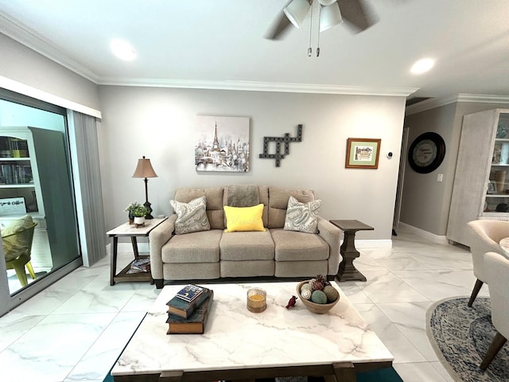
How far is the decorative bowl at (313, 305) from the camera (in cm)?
126.3
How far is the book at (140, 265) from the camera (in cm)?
246.5
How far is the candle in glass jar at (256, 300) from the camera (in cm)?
132.0
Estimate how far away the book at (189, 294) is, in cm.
130.0
